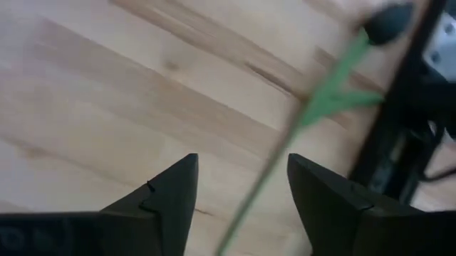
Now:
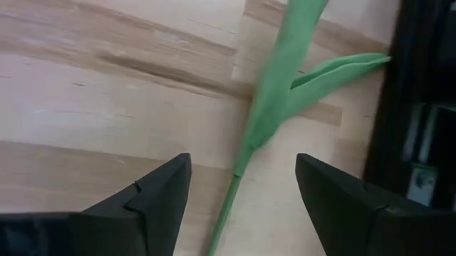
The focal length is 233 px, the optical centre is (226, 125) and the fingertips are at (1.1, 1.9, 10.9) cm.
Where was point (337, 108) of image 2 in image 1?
[349, 119]
